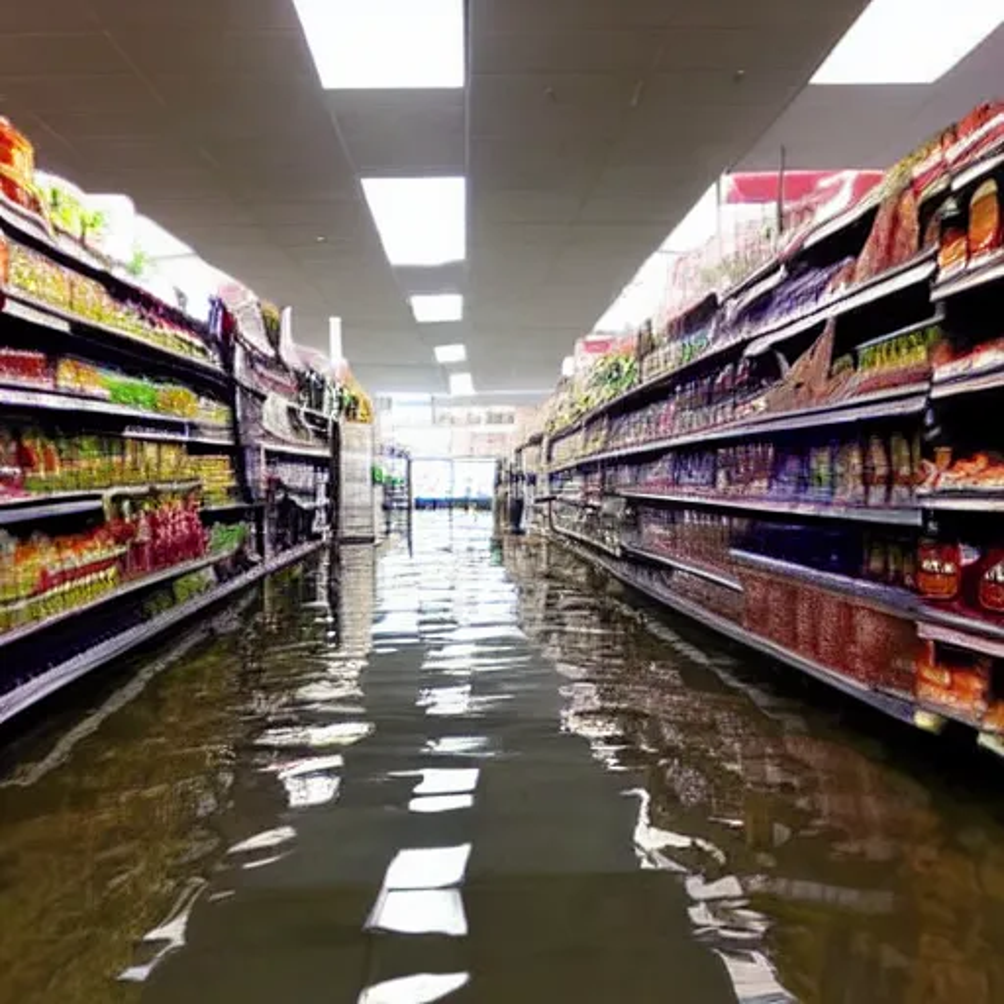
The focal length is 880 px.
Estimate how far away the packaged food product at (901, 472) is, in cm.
296.5
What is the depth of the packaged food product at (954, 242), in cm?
250.4
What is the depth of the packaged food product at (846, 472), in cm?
325.2
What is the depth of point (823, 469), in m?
3.52
